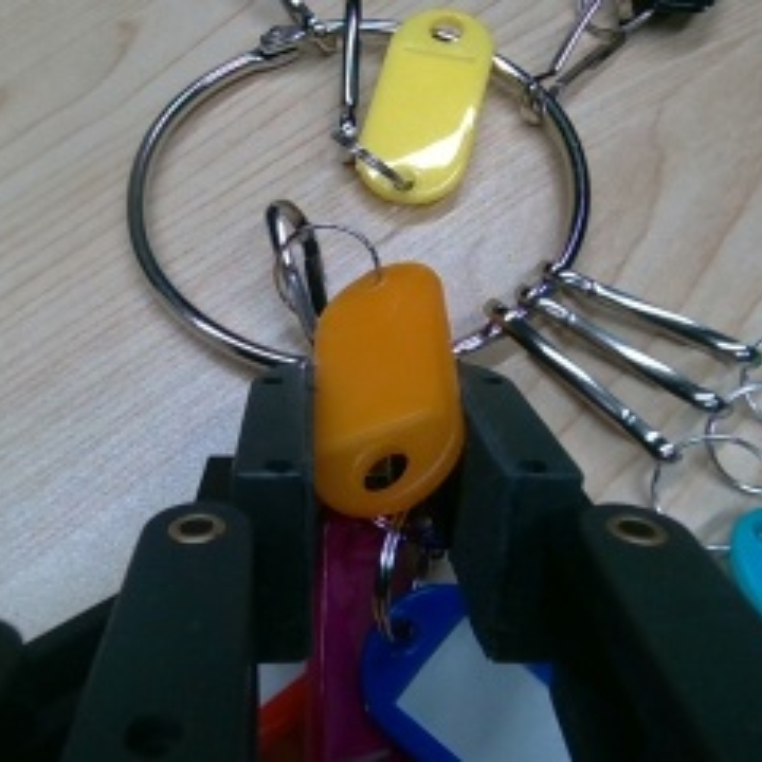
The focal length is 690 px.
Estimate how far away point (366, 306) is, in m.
0.10
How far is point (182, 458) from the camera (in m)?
0.12
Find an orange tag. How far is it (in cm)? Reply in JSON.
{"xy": [385, 395], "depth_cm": 8.4}
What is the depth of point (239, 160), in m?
0.14
